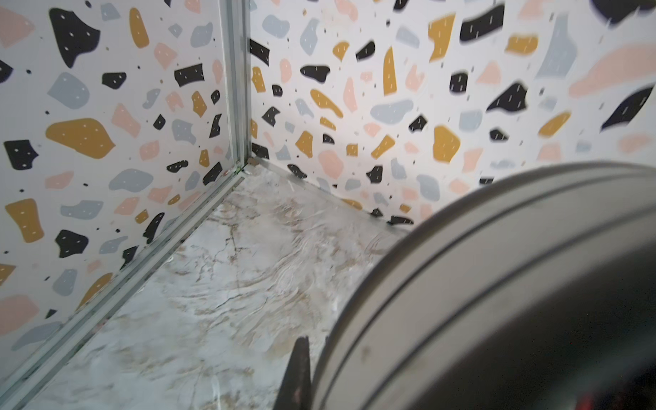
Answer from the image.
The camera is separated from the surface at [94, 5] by 9.2 in.
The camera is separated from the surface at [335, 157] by 19.2 in.
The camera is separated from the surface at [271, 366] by 12.1 in.
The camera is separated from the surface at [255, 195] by 18.6 in.
